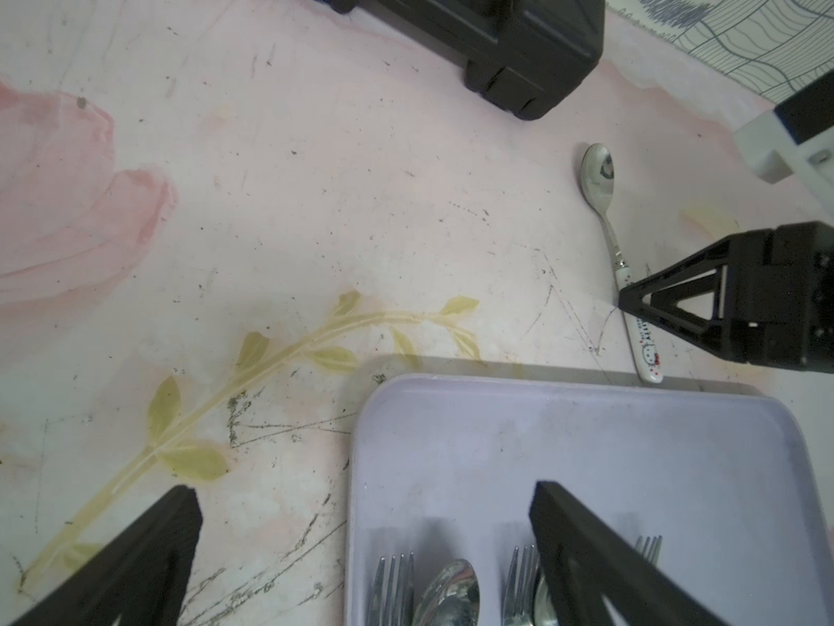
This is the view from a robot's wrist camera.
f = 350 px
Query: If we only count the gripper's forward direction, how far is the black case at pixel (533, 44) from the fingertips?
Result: 20.9 centimeters
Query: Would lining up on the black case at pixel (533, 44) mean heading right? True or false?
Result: true
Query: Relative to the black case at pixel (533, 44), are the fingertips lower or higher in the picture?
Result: lower
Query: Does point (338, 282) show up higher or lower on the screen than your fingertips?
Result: higher
